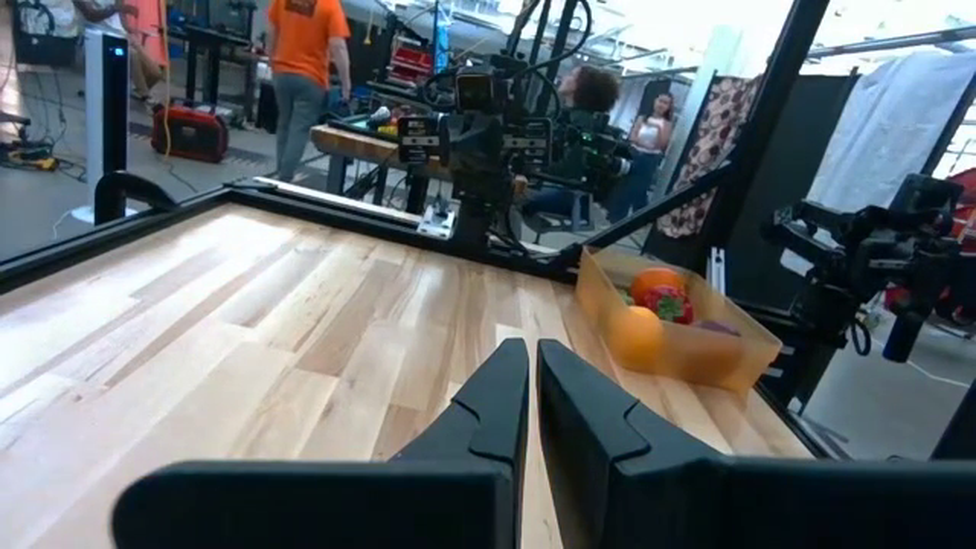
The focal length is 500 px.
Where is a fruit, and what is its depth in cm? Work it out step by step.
Location: (651, 276)
Opposite edges: (630, 289), (680, 275)
Span in the image = √((680 − 630)² + (289 − 275)²) = 52 px
Real span ≈ 7.5 cm
Distance from the camera = focal length × real span ÷ span in the image = 500 × 7.5 ÷ 52 = 72.1 cm
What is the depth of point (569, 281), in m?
0.778
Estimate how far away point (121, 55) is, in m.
2.344
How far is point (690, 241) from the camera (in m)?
0.782
